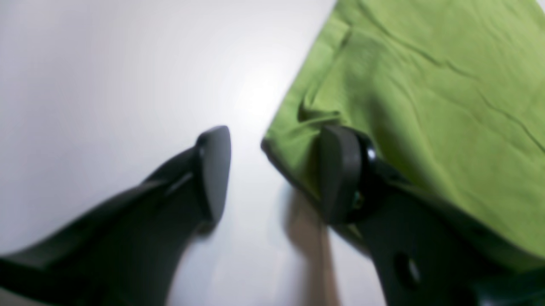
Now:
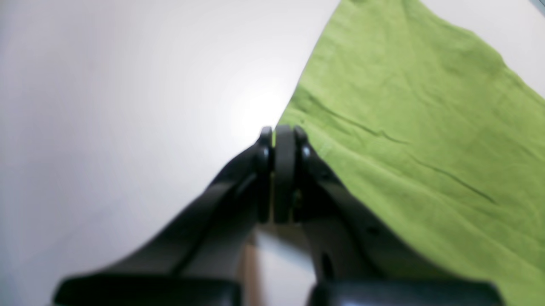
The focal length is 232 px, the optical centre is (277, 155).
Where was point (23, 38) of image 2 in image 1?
out of view
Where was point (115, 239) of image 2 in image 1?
[74, 190]
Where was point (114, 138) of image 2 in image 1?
[69, 44]
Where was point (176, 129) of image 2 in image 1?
[163, 39]
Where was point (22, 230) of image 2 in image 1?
out of view
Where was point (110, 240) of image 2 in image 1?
[67, 191]
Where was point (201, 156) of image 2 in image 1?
[200, 80]
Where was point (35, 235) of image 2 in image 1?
out of view
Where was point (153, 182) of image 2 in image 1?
[130, 111]
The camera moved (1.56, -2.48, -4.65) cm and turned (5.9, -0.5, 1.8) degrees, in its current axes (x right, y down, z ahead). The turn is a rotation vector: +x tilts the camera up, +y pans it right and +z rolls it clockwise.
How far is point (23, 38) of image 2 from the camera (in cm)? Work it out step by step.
Match in image 1: out of view, so can't triangulate
Depth by eye ≈ 14.6 cm
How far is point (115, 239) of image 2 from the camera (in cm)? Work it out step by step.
Match in image 1: (74, 190)
Lens distortion: small
Corrected for the turn = (74, 190) rotated by (-5.9, 0.5, -1.8) degrees = (75, 221)
Parallax in x = 75 − 115 = -40 px
Pixels from centre = 75 − 277 = -202 px
Depth = (focal length × move right − pixels from centre × move ahead) / parallax = (232 × 1.56 − (-202) × (-4.65)) / (-40) = (361.92 − 939.3) / (-40) = -577.38 / (-40) = 14.4 cm
